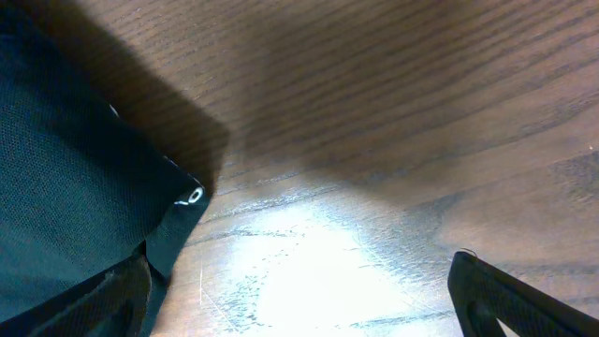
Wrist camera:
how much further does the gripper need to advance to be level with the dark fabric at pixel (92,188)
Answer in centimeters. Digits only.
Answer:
3.3
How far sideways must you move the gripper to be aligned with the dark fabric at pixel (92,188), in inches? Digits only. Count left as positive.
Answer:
3.2
